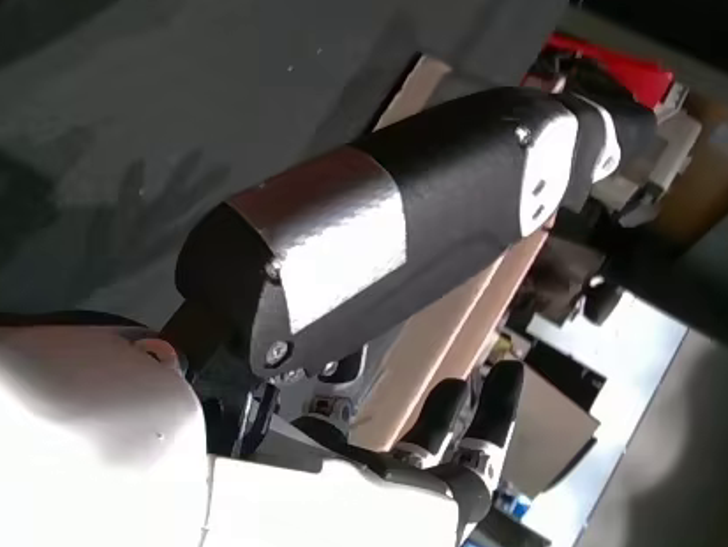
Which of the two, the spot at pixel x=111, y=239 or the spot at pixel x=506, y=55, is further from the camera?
the spot at pixel x=506, y=55

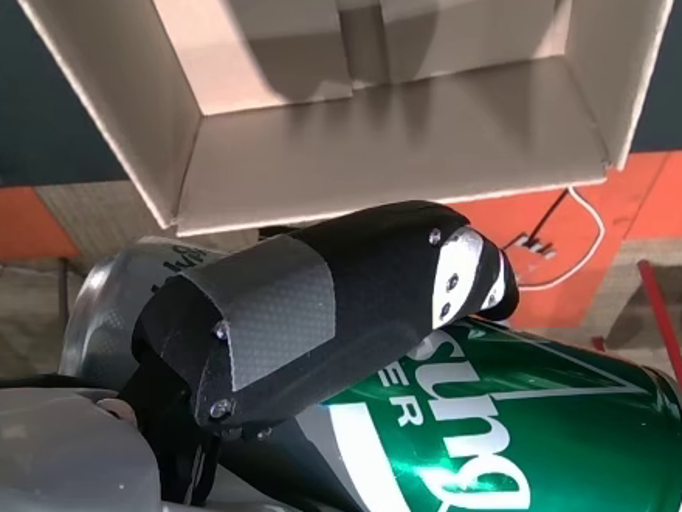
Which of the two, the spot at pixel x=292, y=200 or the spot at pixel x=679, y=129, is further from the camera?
the spot at pixel x=679, y=129

